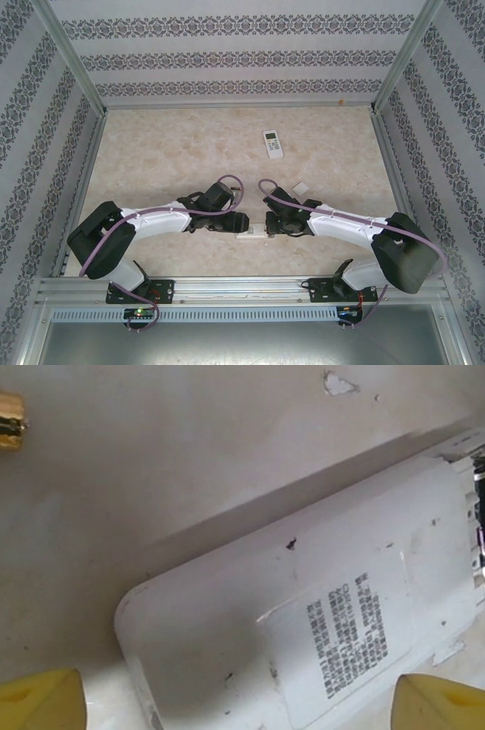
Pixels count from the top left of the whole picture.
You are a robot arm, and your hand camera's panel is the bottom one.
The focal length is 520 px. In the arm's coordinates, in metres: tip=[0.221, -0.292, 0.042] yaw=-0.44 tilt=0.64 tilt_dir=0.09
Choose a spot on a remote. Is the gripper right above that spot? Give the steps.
Remote: pixel (309, 635)
Going straight down, the gripper lands at: (207, 671)
Offset right in the picture ≈ 0.026 m
Offset up in the picture ≈ 0.002 m
Picture right, in the arm's axes = (cos(yaw), sin(yaw)) = (cos(-0.44), sin(-0.44)) = (0.905, -0.426)
Picture up, in the arm's axes = (-sin(yaw), cos(yaw)) = (0.426, 0.905)
Move = offset right × picture right + offset up × picture up = 0.026 × (0.905, -0.426) + 0.002 × (0.426, 0.905) = (0.024, -0.009) m
New position = tip + move = (0.221, -0.292) + (0.024, -0.009) = (0.245, -0.301) m
Length of the move = √(0.024² + (-0.009)²) = 0.026 m
Lined up (within 0.02 m)? 0.026 ≥ 0.02, so no
